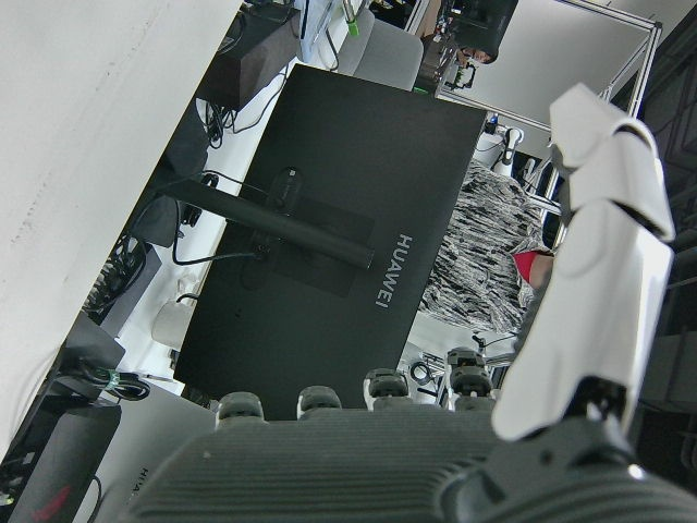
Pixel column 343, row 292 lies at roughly 71.7 centimetres from the camera.
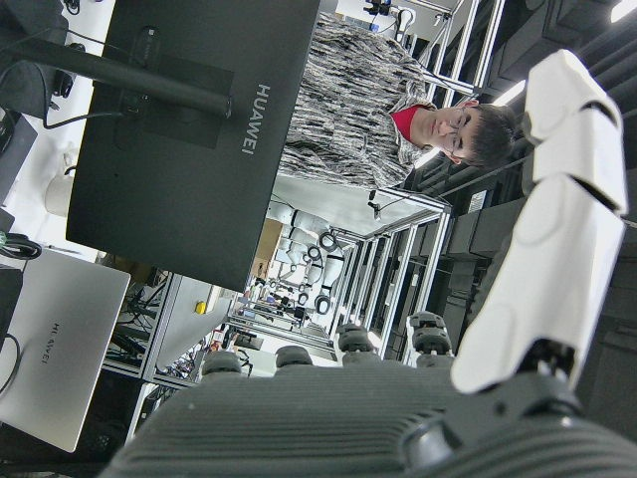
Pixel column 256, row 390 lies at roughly 10.7 centimetres from the camera.
